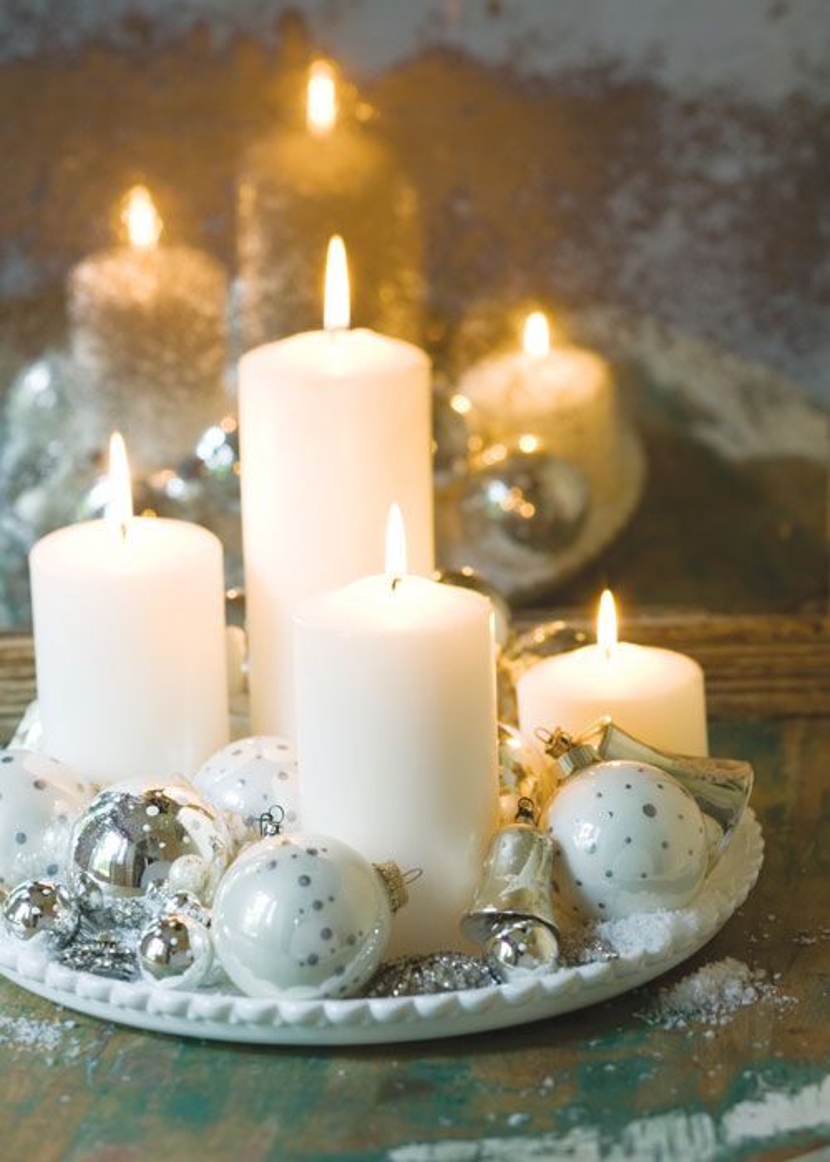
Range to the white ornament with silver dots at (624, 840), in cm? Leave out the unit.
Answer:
111.6
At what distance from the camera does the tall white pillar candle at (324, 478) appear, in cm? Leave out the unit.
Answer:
123.6
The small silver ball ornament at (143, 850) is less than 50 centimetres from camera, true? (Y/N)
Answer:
N
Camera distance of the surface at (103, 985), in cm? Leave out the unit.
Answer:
108.4
